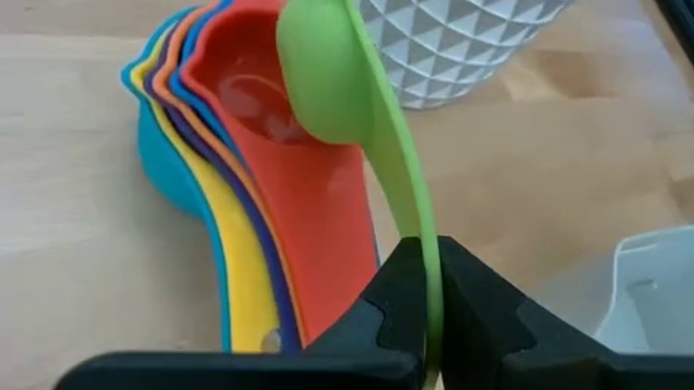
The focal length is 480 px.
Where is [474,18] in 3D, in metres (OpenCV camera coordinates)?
(0.061, -0.084, 0.219)

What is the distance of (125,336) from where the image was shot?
0.185 m

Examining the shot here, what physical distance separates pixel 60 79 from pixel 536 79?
0.327 meters

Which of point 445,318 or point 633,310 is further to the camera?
point 633,310

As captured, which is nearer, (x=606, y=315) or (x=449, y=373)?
(x=449, y=373)

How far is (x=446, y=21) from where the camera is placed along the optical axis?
0.224m

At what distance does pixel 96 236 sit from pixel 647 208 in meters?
0.395

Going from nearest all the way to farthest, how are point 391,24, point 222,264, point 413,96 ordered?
point 222,264
point 391,24
point 413,96

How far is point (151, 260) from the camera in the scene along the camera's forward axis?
0.199 metres

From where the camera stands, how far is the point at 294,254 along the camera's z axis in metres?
0.157

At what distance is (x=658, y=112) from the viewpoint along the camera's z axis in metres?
0.454

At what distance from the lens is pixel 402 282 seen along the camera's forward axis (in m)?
0.081

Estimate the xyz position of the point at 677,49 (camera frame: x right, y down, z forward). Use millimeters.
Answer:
(404, -178, 542)

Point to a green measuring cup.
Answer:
[324, 57]

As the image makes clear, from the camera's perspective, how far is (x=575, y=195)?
1.125 feet

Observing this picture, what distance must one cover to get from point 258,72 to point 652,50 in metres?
0.511

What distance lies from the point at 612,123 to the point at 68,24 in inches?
15.99

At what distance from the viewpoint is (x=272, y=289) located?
6.28 inches
